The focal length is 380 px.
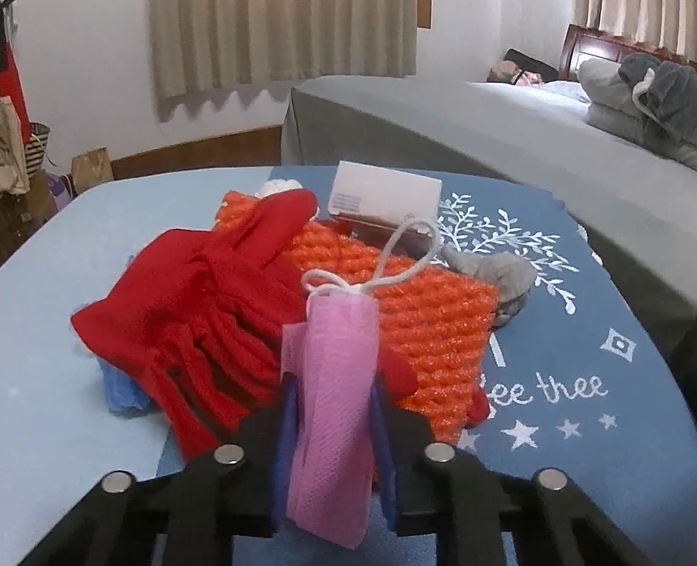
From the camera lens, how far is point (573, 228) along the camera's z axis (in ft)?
1.093

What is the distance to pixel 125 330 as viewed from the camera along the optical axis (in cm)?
12.5

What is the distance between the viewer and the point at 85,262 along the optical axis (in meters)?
0.266

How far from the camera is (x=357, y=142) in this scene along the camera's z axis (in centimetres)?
112.8

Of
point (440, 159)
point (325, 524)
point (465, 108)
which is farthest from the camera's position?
point (465, 108)

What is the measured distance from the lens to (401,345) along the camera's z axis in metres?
0.149

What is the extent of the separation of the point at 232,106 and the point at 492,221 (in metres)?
1.903

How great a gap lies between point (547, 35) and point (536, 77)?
0.461 m

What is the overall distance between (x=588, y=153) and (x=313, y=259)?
0.931 metres

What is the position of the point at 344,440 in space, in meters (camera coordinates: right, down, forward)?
(-0.001, 0.046, 0.104)

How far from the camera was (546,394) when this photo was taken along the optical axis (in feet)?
0.575

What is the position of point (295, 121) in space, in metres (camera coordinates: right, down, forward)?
(-0.224, -0.696, 1.501)

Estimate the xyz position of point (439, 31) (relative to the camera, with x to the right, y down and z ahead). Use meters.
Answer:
(0.639, -1.712, 2.085)

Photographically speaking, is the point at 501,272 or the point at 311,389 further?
the point at 501,272

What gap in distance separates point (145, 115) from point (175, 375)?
2.017 metres

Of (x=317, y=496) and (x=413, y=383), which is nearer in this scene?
(x=317, y=496)

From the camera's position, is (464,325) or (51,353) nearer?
(464,325)

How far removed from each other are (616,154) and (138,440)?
3.973 feet

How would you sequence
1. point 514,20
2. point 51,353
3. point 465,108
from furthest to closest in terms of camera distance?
point 514,20
point 465,108
point 51,353

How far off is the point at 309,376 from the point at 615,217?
610 millimetres

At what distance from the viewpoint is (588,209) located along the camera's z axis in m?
0.526

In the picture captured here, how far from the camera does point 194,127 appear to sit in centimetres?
179.3

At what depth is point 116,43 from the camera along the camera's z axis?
1.323m
